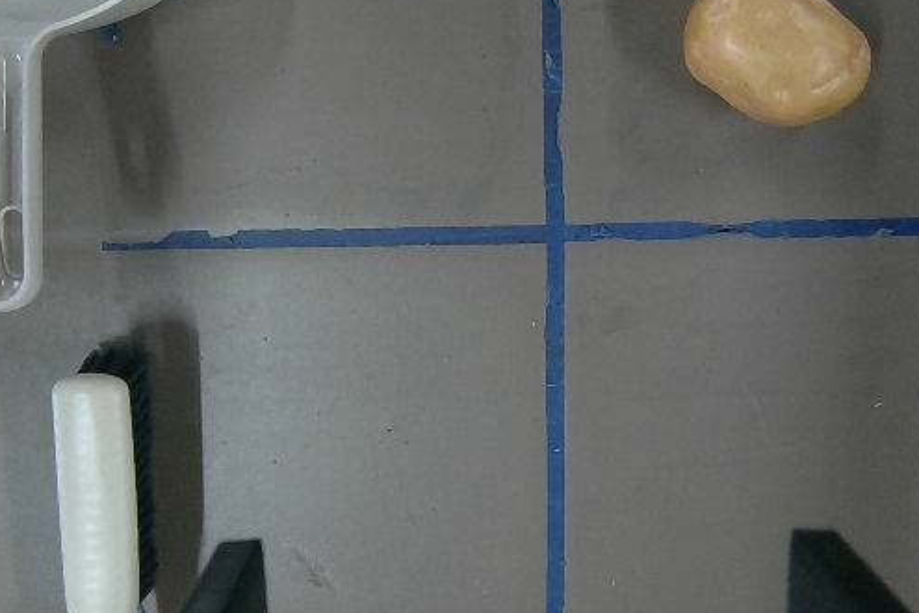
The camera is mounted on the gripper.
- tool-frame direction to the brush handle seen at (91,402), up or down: down
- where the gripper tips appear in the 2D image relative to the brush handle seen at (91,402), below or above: below
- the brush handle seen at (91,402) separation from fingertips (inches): 13
